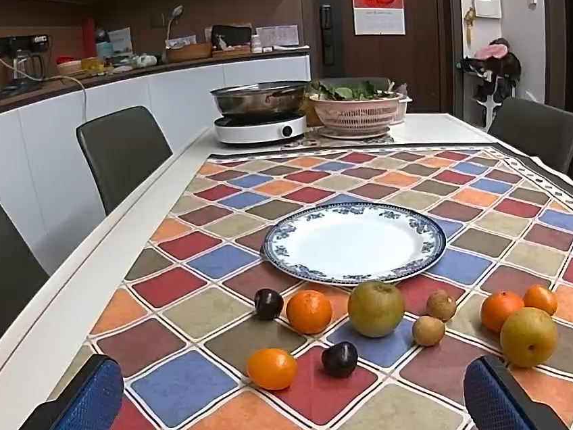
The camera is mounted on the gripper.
An arrow in the image starts at the yellow-green fruit @ (528, 335) and ends at the orange @ (269, 368). Ignoring vertical movement, which way does it point, right or left?
Answer: Left
If the wrist camera rolled 180 degrees about its lens axis, on which side of the orange @ (269, 368) would the yellow-green fruit @ (528, 335) appear, right or left?
Answer: Left
